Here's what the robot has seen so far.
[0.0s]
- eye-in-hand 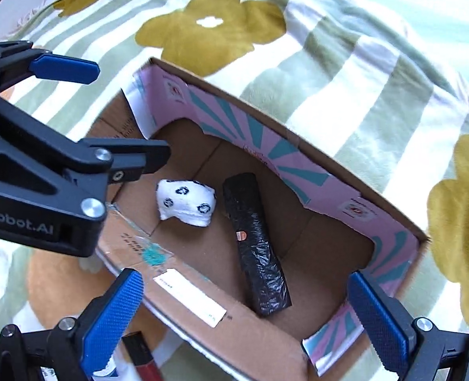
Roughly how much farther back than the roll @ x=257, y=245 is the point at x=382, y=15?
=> Approx. 0.074m.
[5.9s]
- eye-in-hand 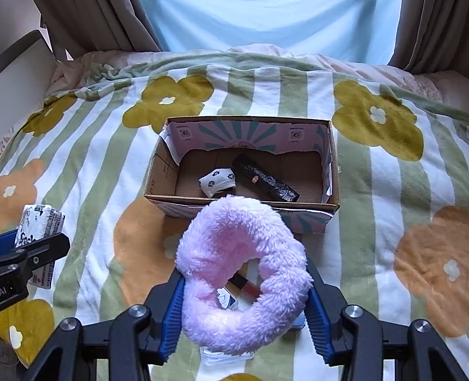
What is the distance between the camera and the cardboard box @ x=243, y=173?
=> Approx. 0.462m.
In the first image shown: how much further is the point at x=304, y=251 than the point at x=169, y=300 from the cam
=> Approx. 0.086m.
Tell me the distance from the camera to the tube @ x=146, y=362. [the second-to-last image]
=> Approx. 0.210m.
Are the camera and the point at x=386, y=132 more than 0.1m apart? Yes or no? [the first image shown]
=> Yes.
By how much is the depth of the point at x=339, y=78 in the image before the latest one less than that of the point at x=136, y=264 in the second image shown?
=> 0.096m.
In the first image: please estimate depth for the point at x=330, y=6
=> Approx. 0.337m.
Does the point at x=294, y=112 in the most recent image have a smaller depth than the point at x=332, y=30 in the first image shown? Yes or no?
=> No.
